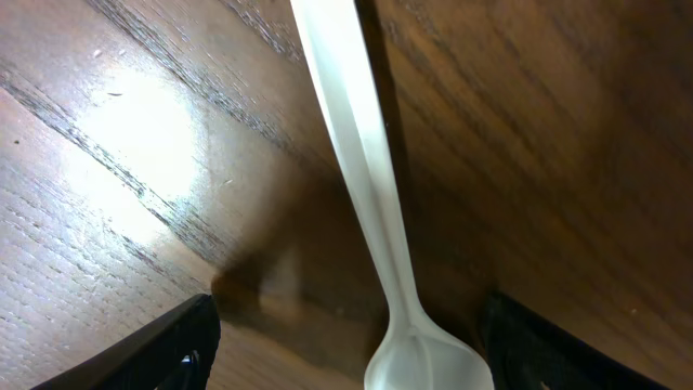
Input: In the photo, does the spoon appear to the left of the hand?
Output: No
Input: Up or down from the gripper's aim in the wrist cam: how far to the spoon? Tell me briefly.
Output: 1.5 centimetres down in the wrist view.
